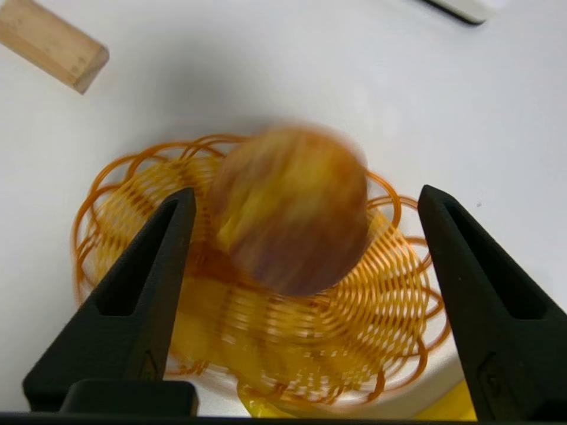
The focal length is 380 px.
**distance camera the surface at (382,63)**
26.2 cm

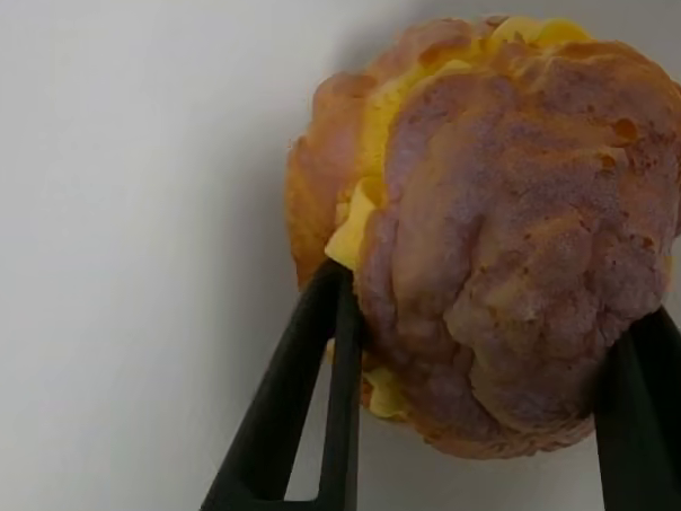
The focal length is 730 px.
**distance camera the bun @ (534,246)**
9.4 cm

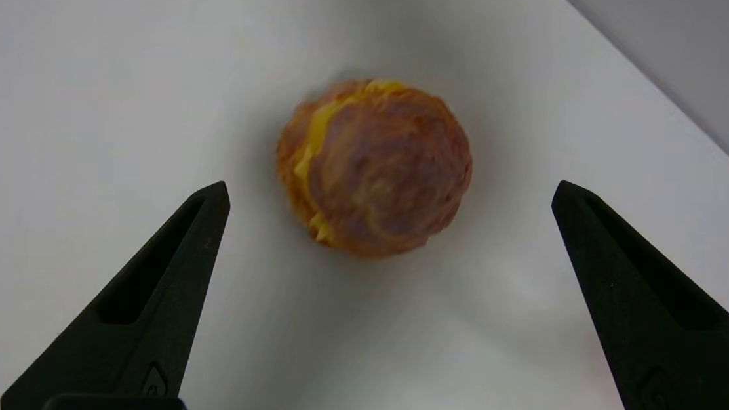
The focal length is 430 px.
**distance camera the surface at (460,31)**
22.2 cm

